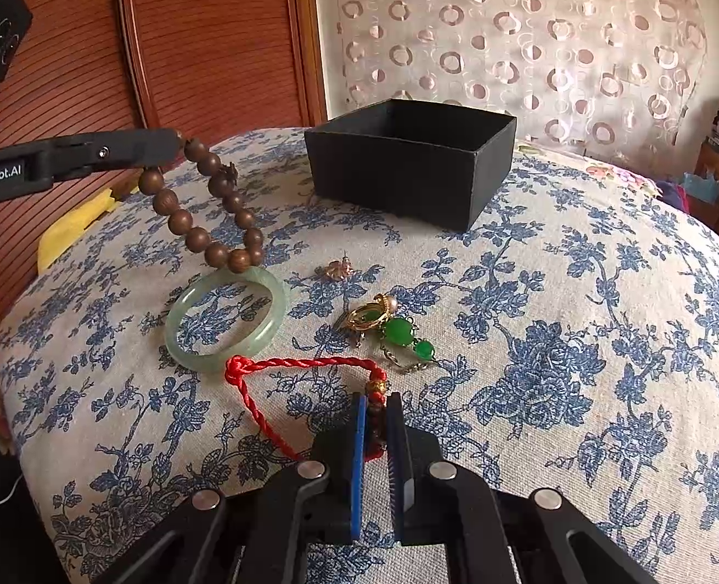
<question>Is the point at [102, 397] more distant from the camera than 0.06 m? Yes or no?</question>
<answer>Yes</answer>
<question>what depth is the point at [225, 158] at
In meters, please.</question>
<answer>0.395 m</answer>
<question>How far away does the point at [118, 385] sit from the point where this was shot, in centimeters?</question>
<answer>14.6 cm</answer>
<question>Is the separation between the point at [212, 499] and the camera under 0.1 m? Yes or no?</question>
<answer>Yes</answer>
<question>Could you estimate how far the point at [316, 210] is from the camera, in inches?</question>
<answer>9.8 in</answer>
